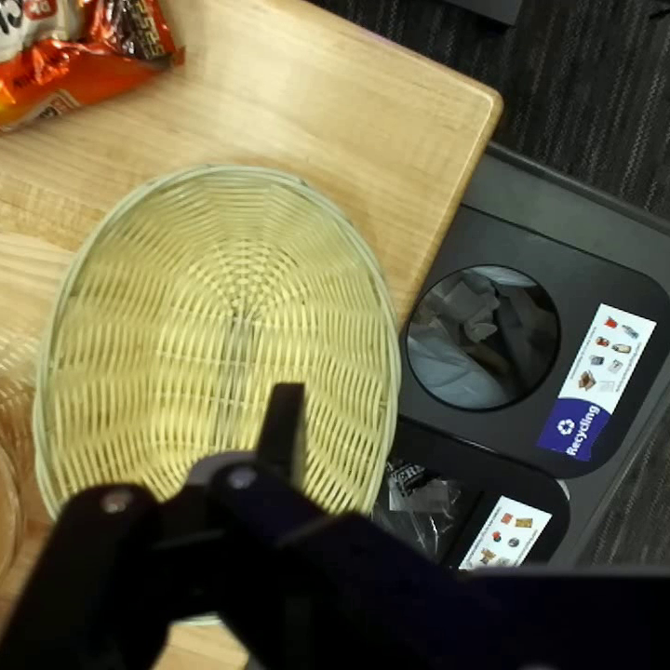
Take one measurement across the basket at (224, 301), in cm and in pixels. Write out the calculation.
True size ≈ 15.9 cm
Edges: (44, 341), (396, 337)
Size in pixels = √((396 − 44)² + (341 − 337)²) = 352 px
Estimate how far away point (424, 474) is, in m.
0.92
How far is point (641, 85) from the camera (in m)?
1.25
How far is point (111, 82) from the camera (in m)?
0.31
